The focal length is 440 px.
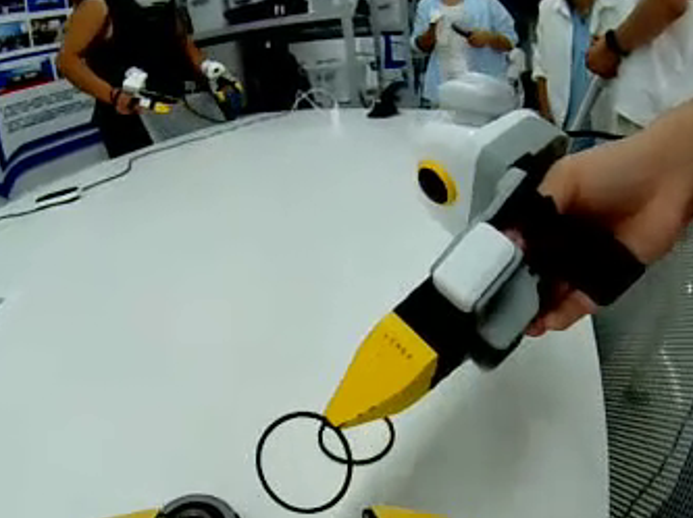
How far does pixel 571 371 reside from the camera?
10.96 inches

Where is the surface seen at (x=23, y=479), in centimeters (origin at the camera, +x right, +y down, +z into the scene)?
(-19.1, 13.2, 18.9)

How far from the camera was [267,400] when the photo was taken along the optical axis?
0.265 m

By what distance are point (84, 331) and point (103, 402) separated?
110mm

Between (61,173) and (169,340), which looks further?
(61,173)

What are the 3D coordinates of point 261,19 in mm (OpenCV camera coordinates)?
(-425, -1399, 2263)

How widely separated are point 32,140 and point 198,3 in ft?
4.391

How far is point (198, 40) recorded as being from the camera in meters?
2.421

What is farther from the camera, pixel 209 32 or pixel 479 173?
pixel 209 32

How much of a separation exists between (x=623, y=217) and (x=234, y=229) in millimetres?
448

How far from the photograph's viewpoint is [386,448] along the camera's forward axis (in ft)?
0.746

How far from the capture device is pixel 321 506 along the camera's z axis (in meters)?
0.193

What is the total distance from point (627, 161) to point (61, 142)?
2.596 m

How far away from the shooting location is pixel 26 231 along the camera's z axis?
63.3cm

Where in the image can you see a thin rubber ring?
(390, 442)

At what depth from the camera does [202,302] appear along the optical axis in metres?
0.377

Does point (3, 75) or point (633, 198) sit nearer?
point (633, 198)

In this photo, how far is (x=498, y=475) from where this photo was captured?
20.6 cm
